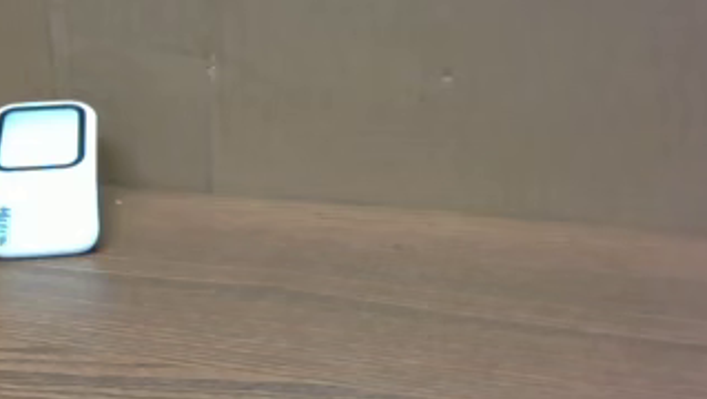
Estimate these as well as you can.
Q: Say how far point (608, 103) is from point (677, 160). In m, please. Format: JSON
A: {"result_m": 0.071}
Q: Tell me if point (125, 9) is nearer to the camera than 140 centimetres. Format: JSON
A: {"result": true}
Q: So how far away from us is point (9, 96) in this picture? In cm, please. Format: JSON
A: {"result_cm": 63.3}
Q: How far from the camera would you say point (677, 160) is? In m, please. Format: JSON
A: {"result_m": 0.610}
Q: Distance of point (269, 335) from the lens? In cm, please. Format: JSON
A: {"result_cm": 44.9}
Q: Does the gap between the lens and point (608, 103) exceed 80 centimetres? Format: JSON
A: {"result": false}
